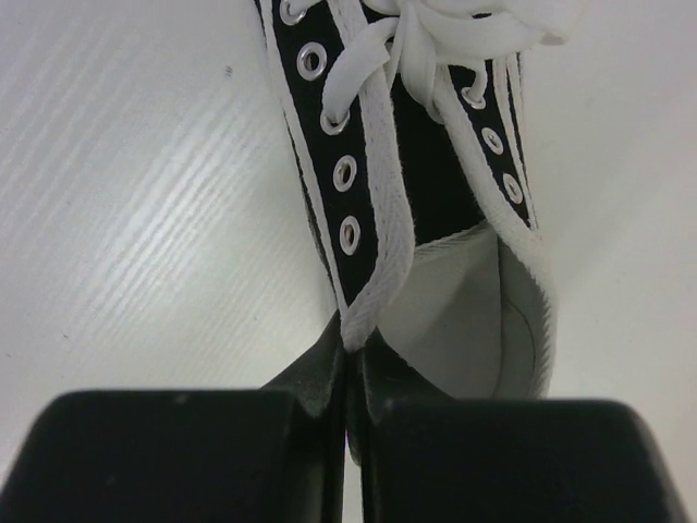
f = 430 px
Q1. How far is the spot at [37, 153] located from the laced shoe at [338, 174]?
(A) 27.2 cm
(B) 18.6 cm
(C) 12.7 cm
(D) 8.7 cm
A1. C

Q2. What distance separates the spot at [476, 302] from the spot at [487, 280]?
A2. 1.2 cm.

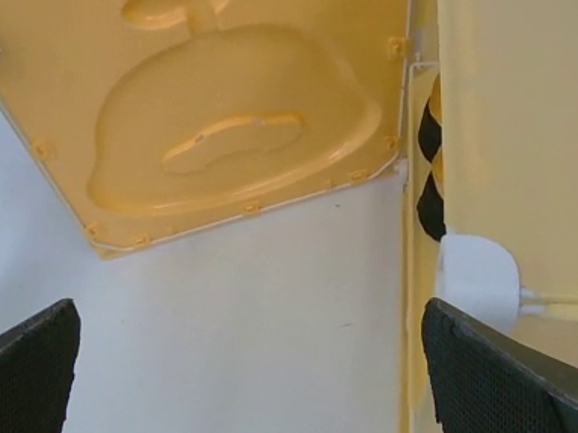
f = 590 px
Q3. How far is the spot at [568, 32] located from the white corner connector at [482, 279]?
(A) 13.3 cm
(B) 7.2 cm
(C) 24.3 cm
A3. A

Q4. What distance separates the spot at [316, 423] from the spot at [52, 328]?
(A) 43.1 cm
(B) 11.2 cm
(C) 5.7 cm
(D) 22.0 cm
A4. A

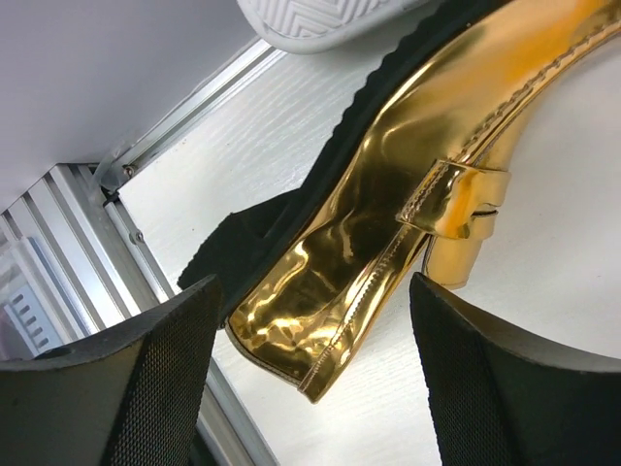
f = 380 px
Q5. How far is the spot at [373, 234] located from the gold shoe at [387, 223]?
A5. 0.8 cm.

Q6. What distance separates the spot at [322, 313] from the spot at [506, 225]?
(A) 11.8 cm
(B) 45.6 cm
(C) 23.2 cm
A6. A

